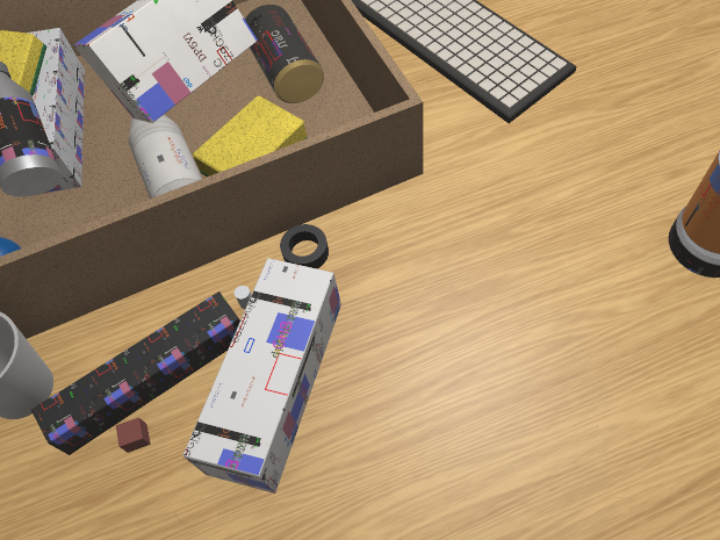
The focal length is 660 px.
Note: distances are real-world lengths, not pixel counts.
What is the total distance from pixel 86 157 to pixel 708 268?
0.730 meters

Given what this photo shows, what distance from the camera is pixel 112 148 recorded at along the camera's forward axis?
83.8 cm

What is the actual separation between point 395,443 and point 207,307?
0.228m

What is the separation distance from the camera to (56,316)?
70.9 centimetres

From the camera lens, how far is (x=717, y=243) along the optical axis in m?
0.644

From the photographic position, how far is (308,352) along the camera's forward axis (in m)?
0.620

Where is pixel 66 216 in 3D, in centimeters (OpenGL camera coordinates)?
(-33.4, 6.1, -79.0)

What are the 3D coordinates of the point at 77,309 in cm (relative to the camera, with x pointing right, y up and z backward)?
(-29.2, -4.1, -71.5)

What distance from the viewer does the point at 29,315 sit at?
0.690 metres

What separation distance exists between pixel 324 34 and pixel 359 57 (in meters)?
0.138

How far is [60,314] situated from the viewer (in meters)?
0.710

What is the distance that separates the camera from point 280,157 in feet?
2.164

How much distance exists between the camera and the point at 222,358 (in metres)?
0.689

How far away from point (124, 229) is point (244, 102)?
28.5 cm
